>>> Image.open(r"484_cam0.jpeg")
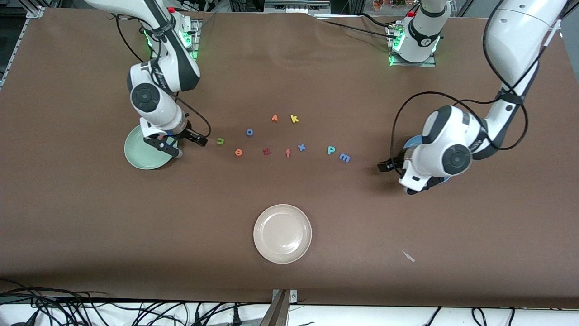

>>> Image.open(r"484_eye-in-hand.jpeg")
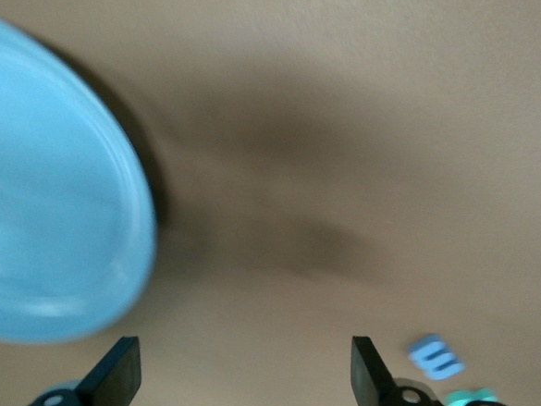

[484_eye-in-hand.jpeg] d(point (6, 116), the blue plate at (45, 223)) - 6.5 cm
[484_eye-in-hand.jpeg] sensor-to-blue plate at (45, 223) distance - 21.8 cm
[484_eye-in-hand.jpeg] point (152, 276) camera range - 23.8 cm
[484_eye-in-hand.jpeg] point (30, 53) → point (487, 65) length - 22.2 cm
